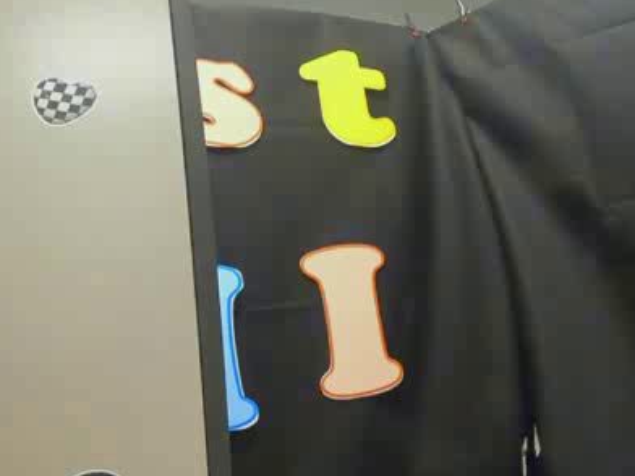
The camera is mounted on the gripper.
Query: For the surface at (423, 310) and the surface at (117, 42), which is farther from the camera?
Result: Checking the surface at (423, 310) against the surface at (117, 42), the farther from the camera turns out to be the surface at (423, 310).
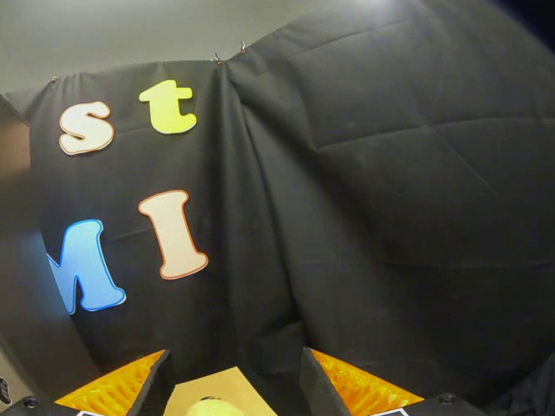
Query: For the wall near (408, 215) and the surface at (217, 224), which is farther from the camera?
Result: Checking the wall near (408, 215) against the surface at (217, 224), the farther from the camera turns out to be the surface at (217, 224).
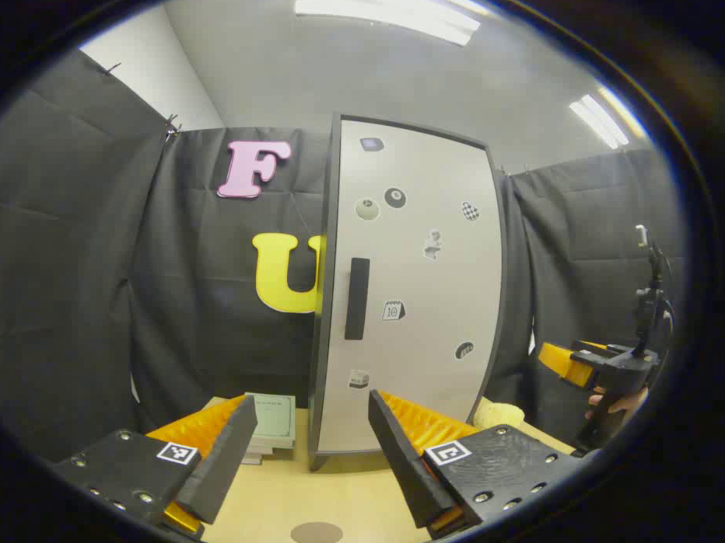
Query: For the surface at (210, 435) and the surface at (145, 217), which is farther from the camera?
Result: Checking the surface at (210, 435) against the surface at (145, 217), the farther from the camera turns out to be the surface at (145, 217).
